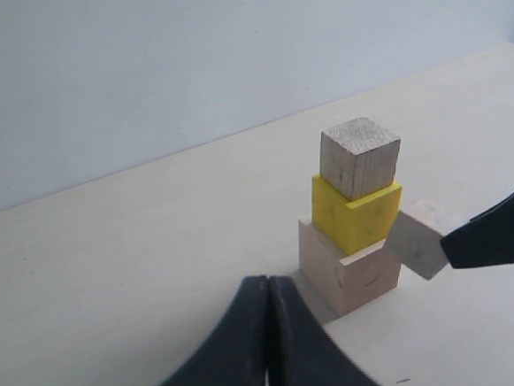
the large pale wood cube located at [358, 150] - width:
2.4 in
camera range to the large pale wood cube located at [358, 150]:
13.1 in
measured distance the large pale wood cube located at [358, 150] to the yellow cube located at [358, 223]:
2.6 in
